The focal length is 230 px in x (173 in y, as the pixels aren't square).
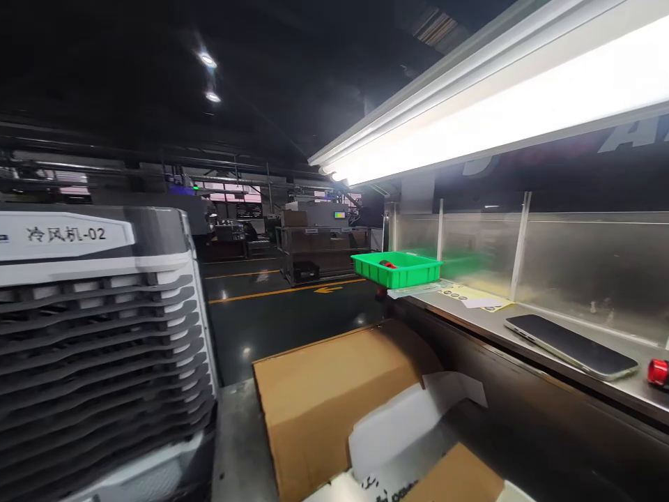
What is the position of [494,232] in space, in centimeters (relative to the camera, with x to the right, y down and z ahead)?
(81.3, -12.4, 100.3)

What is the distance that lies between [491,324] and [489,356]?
28.5cm

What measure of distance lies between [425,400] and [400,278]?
1.377ft

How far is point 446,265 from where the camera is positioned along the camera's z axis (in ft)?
1.906

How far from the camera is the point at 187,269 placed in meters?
0.661

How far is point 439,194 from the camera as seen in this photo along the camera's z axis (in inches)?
23.13

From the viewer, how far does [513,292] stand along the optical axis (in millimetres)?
403

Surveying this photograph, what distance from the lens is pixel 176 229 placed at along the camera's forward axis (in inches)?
23.11

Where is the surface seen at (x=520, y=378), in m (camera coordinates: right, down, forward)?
(0.436, 0.407, 0.454)

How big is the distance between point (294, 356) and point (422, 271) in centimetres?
42.9

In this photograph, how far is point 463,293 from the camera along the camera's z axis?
1.539 ft

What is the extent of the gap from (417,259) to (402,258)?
79 millimetres

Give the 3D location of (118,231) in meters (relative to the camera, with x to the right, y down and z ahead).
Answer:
(-0.384, -0.049, 0.536)

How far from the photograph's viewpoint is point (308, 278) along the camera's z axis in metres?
4.031

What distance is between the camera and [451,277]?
1.904ft

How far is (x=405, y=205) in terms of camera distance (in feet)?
2.373
